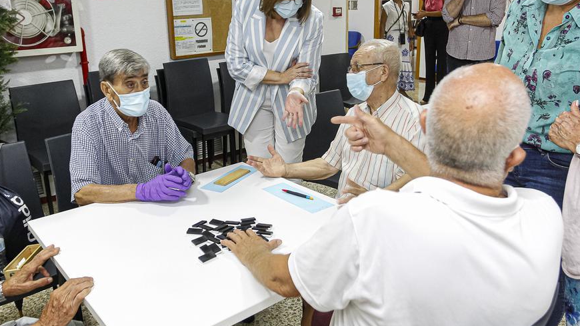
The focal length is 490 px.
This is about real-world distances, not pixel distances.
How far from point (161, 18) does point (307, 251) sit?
3.63 meters

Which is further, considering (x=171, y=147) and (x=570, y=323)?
(x=171, y=147)

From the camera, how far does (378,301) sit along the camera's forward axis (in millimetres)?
930

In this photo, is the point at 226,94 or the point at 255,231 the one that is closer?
the point at 255,231

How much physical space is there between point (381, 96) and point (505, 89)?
1085mm

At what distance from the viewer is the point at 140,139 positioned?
2165 mm

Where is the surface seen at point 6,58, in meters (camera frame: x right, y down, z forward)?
(-1.87, -0.69, 3.16)

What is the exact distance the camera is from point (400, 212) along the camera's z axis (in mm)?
902

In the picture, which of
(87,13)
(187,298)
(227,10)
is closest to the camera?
(187,298)

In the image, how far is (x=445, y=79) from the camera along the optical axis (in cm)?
101

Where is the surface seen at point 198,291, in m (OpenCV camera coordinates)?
(-0.24, 0.34, 1.32)

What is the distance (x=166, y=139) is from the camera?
90.4 inches

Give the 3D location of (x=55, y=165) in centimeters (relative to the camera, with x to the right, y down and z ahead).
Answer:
(-106, 1, 220)

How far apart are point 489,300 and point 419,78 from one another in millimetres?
8226

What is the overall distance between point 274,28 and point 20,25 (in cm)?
204

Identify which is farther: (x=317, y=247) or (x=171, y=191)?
(x=171, y=191)

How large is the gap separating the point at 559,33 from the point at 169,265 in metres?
1.41

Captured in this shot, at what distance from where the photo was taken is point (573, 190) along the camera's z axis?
140cm

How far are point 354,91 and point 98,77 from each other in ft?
7.85

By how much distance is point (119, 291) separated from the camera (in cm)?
133

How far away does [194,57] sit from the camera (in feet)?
14.5

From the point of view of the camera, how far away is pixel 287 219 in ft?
5.66

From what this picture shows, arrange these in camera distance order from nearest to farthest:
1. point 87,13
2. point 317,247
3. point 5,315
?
point 317,247 < point 5,315 < point 87,13
